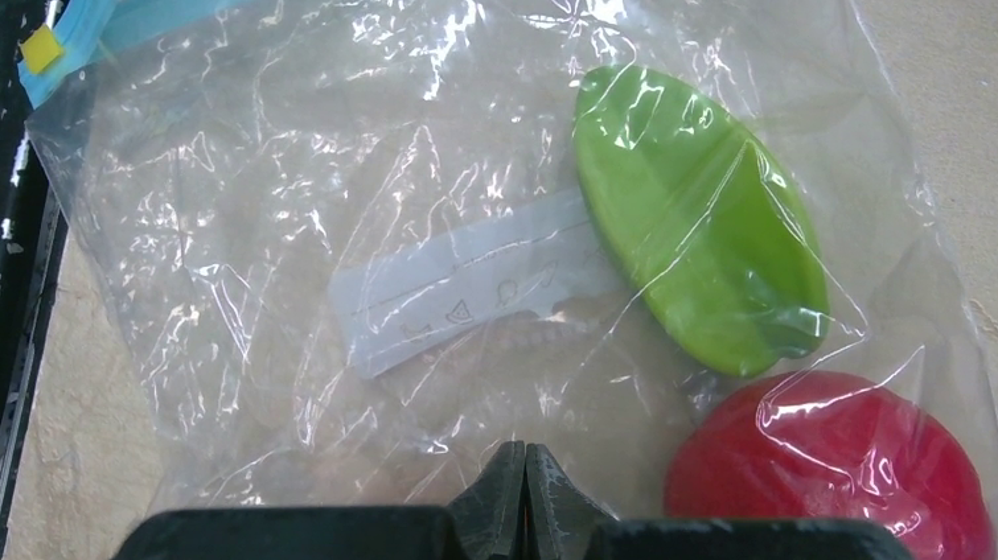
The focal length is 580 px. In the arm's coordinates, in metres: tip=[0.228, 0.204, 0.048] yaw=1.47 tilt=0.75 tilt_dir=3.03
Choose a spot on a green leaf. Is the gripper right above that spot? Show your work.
Green leaf: pixel (693, 194)
Going straight down, the gripper lands at: (523, 419)
Offset right in the image ≈ 0.041 m
Offset up in the image ≈ 0.063 m
Image right, in the arm's axes = (cos(yaw), sin(yaw)) = (cos(1.47), sin(1.47)) = (0.101, 0.995)
Image up, in the arm's axes = (-sin(yaw), cos(yaw)) = (-0.995, 0.101)
Move = offset right · image right + offset up · image up = 0.041 · (0.101, 0.995) + 0.063 · (-0.995, 0.101) = (-0.059, 0.047) m
New position = tip + move = (0.228, 0.204) + (-0.059, 0.047) = (0.169, 0.251) m
Distance to move = √((-0.059)² + 0.047²) = 0.075 m
Lined up (within 0.02 m)? 0.075 ≥ 0.02, so no
